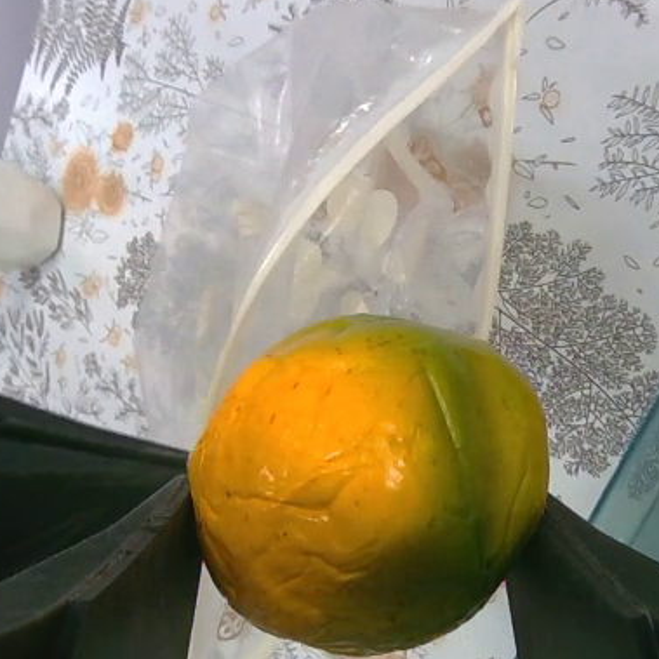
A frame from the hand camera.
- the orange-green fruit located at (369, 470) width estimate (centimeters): 5.7
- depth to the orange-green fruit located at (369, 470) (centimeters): 9.9
